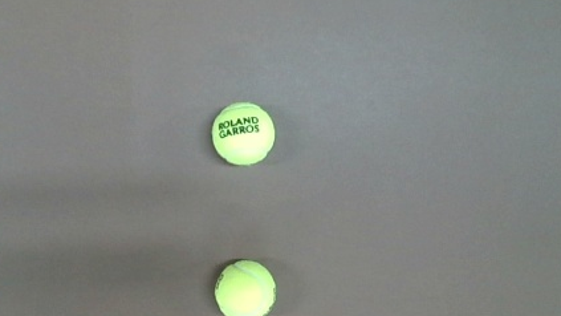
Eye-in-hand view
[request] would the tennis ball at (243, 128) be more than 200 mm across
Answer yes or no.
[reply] No
